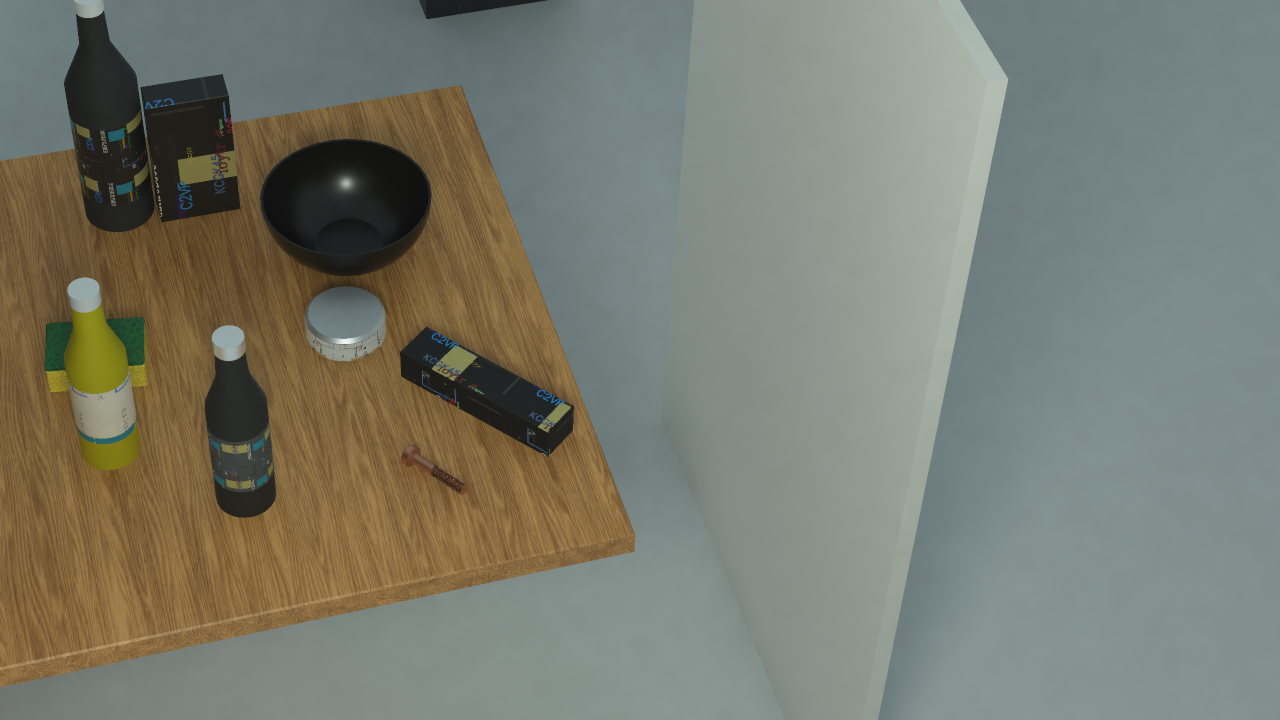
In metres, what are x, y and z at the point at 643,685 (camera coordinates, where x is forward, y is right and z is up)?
(3.164, 0.005, -0.422)

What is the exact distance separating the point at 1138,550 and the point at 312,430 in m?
1.337

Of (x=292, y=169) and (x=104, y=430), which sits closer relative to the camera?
(x=104, y=430)

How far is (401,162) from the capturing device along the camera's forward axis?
270.4 cm

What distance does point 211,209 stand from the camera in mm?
2719

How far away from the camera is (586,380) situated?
11.559 feet

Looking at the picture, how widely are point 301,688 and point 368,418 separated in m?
0.724

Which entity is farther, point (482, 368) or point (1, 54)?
point (1, 54)

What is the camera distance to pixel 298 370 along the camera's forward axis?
2.570m

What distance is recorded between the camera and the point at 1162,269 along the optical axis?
373.3cm

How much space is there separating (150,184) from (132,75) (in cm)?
15.6

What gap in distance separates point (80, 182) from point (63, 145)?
1.176 meters

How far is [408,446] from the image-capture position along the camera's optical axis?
97.46 inches

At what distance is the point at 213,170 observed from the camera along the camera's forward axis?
2678 millimetres

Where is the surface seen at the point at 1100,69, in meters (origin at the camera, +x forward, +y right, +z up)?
(4.050, 0.765, 0.482)

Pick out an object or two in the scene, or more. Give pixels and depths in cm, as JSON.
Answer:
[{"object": "bowl", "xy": [346, 206], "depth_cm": 273.0}, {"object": "can", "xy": [345, 324], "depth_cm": 257.0}]

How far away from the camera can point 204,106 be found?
8.561 feet

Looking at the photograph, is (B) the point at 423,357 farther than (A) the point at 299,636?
No
